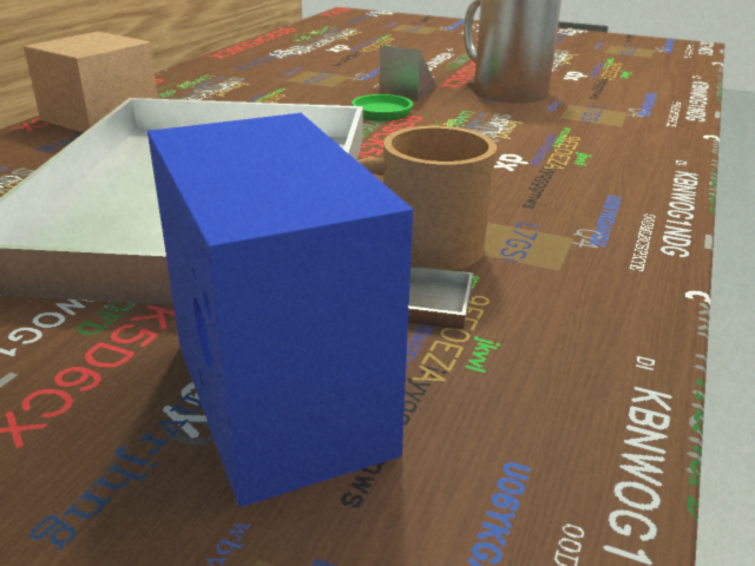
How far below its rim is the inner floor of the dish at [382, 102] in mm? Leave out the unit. 8
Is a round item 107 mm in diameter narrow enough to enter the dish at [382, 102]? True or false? False.
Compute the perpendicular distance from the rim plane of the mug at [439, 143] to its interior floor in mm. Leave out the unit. 64
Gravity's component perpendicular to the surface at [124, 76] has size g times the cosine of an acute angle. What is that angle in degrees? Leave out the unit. 90
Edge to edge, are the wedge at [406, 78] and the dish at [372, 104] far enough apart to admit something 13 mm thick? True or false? True.
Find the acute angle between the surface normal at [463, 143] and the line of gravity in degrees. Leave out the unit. 89
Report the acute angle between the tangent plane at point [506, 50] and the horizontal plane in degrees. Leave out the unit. 90
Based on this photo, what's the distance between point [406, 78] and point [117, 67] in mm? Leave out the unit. 290
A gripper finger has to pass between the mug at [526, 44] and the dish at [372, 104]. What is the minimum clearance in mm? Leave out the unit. 94
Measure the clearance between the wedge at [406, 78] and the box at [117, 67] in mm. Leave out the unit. 232
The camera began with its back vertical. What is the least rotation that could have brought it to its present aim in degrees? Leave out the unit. 31
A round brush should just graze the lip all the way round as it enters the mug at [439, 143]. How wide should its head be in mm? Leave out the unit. 61
